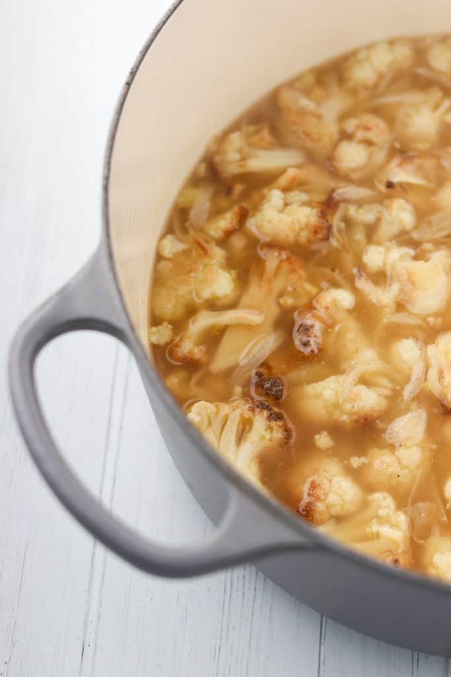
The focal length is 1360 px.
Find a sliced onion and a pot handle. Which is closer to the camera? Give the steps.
Sliced onion: at (416, 375), depth ≈ 50.0 cm
Pot handle: at (72, 492), depth ≈ 39.9 cm
Depths: 39.9 < 50.0
Closer to the camera: pot handle
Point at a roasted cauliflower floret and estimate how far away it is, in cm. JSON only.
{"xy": [263, 301], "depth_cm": 51.5}
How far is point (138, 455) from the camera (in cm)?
53.4
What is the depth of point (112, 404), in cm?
54.5
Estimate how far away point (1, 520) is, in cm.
52.7
